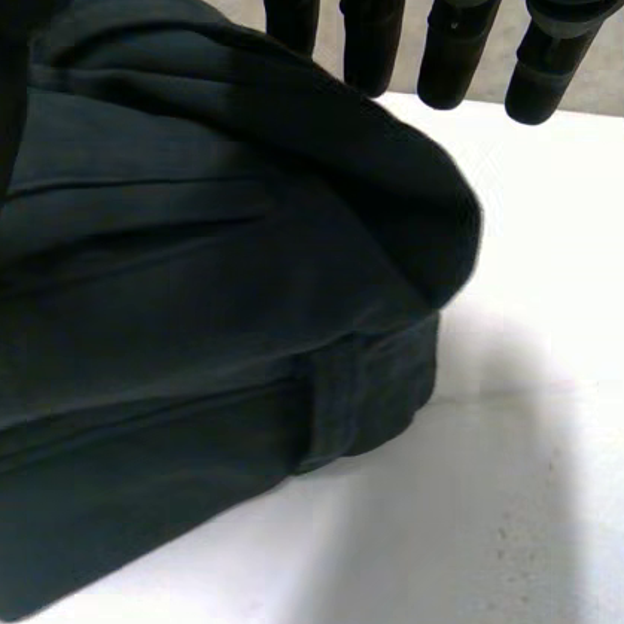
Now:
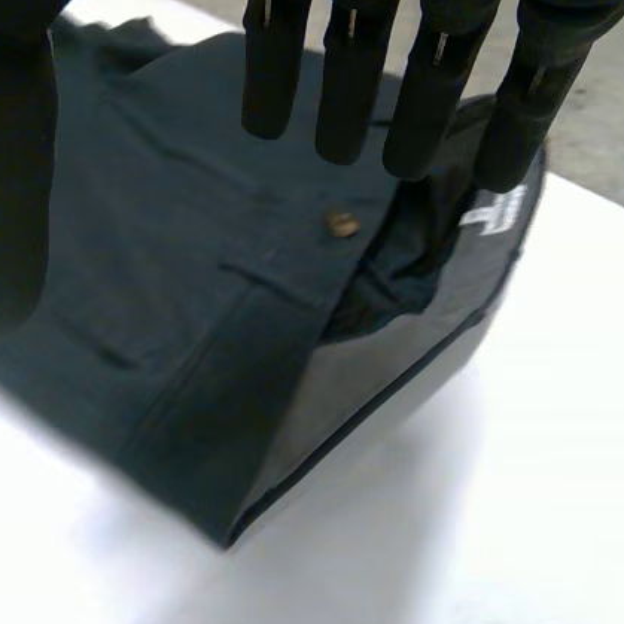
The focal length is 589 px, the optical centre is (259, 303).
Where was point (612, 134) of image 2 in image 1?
[607, 54]
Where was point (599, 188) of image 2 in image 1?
[609, 109]
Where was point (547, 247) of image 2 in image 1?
[603, 169]
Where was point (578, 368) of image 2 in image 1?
out of view
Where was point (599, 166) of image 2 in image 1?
[602, 88]
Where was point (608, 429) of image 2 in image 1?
out of view
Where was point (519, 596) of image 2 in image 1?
out of view
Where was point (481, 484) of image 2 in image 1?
out of view
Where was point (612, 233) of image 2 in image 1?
out of view
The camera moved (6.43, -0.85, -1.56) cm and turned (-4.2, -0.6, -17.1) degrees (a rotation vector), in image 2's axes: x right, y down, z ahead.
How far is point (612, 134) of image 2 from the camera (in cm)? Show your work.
Same point in image 1: (607, 54)
Lens distortion: small
Without the rotation = (607, 54) rotated by (4.2, 0.6, 17.1) degrees = (692, 120)
Parallax in x = 692 − 612 = 80 px
Pixels from centre = 692 − 259 = 433 px
Depth = (focal length × move right − pixels from centre × move ahead) ÷ parallax = (589 × 6.43 − 433 × (-1.56)) ÷ 80 = (3787.27 − (-675.48)) ÷ 80 = 4462.75 ÷ 80 = 55.8 cm
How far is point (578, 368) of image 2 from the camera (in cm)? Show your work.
Same point in image 1: out of view, so can't triangulate
Depth by eye ≈ 30.6 cm
